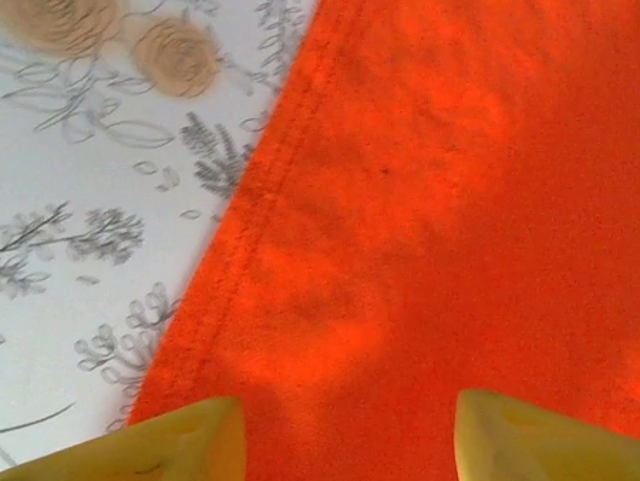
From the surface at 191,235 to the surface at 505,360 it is 16 centimeters.
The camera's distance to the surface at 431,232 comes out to 24 centimeters.
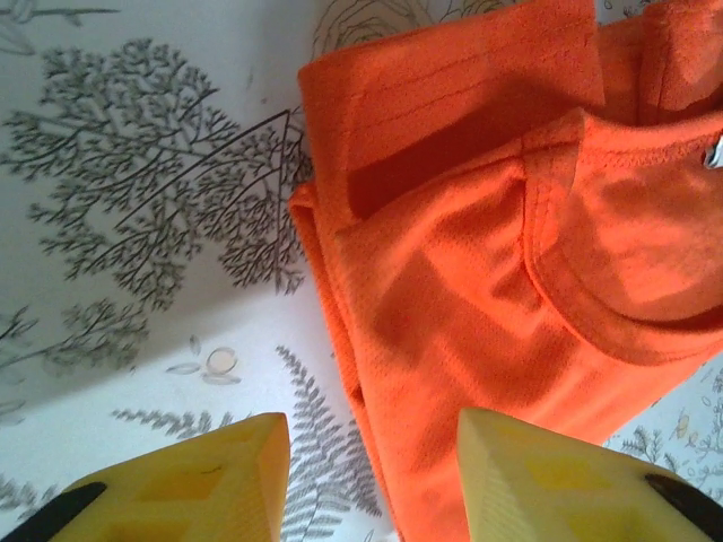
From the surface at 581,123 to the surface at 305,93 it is 7 centimeters.
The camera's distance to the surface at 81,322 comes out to 10 centimeters.
